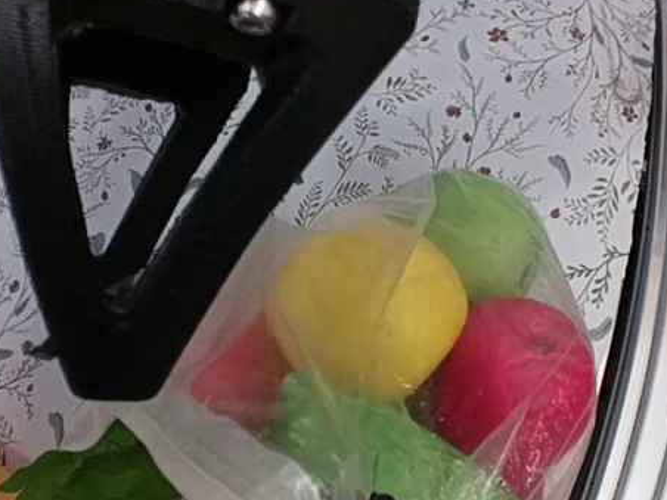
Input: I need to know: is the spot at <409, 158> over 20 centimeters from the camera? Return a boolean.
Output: true
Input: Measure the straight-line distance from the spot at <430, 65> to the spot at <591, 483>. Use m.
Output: 0.325 meters
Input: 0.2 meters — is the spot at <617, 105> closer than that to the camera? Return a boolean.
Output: false
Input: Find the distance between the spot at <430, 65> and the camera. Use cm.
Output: 37.9 centimeters
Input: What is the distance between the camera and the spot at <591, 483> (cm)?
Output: 25.7 centimeters
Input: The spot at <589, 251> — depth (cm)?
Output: 31.0 centimeters
